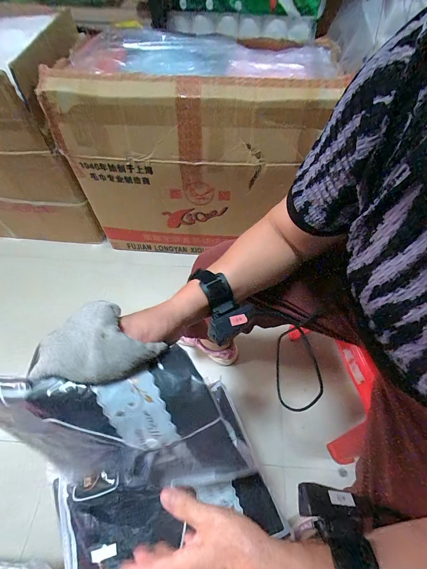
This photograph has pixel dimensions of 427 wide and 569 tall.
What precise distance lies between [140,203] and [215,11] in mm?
590

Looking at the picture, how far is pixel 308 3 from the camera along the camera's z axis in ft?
2.627

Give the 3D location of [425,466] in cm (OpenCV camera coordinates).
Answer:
(26.9, 23.2, 34.5)

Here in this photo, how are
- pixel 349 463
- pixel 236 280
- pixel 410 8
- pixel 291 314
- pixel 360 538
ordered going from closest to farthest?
pixel 360 538
pixel 236 280
pixel 291 314
pixel 349 463
pixel 410 8

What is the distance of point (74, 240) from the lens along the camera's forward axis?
1091mm

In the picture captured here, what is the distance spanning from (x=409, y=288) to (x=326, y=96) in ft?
1.813

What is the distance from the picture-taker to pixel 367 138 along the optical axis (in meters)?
0.209

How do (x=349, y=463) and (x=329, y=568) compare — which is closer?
(x=329, y=568)

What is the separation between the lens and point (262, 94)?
23.41 inches

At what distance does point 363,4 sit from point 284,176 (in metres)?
0.566

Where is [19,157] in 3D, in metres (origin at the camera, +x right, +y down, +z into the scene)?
(-0.563, -0.368, 0.785)

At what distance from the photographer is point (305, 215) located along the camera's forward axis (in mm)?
314

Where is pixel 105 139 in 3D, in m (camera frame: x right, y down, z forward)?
(-0.264, -0.356, 0.664)

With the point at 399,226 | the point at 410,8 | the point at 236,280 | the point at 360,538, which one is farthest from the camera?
the point at 410,8

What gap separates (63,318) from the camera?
97.6 cm

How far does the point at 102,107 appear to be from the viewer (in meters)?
0.650

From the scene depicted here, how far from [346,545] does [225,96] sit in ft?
2.460

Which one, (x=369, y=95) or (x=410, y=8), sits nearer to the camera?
(x=369, y=95)

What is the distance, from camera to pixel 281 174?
737mm

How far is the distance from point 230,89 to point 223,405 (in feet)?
2.140

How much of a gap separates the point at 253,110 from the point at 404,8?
0.640 metres

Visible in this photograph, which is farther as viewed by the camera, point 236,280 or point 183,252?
point 183,252

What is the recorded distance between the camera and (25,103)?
650 millimetres
